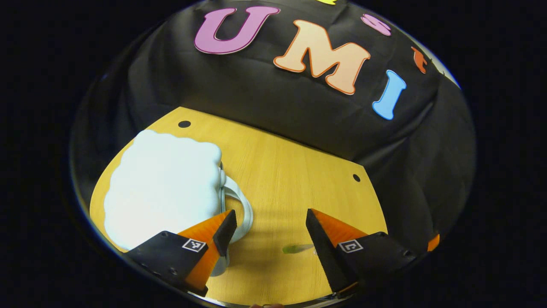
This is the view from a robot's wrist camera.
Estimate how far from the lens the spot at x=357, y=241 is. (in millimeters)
The camera is 65 millimeters from the spot at x=357, y=241.
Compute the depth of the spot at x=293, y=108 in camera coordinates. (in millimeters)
Maybe 500 millimeters.
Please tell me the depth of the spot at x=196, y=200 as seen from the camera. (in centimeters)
It's roughly 15.3 centimeters from the lens.
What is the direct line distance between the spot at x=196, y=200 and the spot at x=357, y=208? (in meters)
Just about 0.537 meters.
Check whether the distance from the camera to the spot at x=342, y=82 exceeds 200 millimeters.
Yes
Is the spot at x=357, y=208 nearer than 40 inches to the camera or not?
Yes
